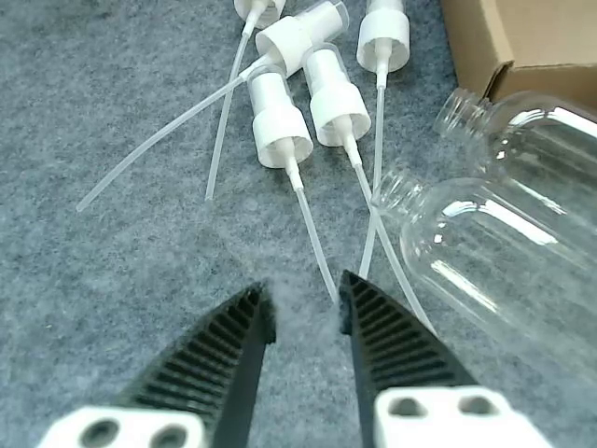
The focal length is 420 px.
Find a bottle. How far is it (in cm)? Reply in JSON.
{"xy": [494, 260], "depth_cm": 15.6}
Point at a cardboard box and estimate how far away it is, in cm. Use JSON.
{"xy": [502, 55], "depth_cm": 14.1}
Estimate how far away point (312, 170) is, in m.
0.18
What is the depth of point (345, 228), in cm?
16.7
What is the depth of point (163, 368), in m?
0.09
